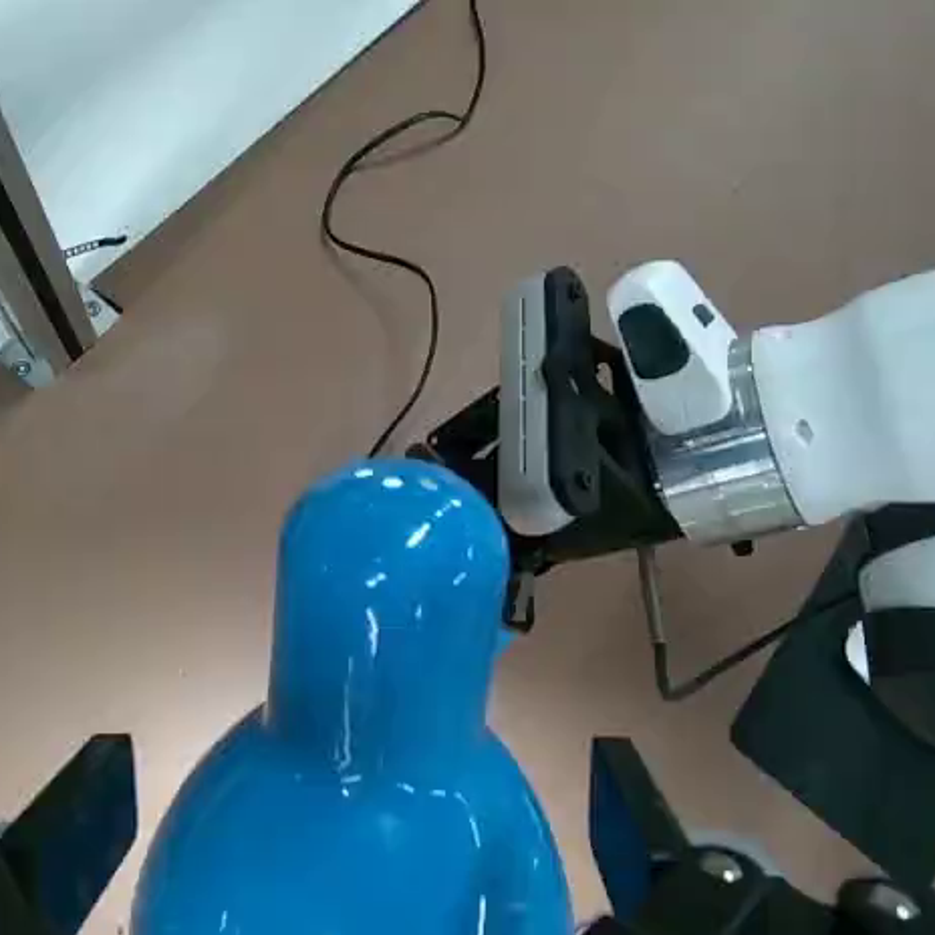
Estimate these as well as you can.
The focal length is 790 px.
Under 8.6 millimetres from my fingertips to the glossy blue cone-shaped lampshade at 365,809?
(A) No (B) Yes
A
